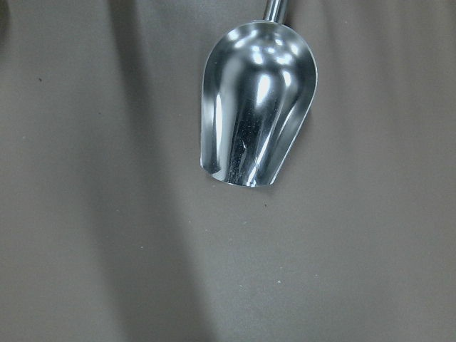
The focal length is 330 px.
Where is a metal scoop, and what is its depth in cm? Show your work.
Position in the image: (260, 81)
Opposite edges: (203, 81), (310, 101)
Size in pixels = √((310 - 203)² + (101 - 81)²) = 109 px
True size ≈ 9.7 cm
Distance = focal length · true size / size in pixels = 330 · 9.7 / 109 = 29.4 cm
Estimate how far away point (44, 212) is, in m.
0.33
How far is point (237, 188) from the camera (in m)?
0.33
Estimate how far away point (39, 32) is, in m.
0.32
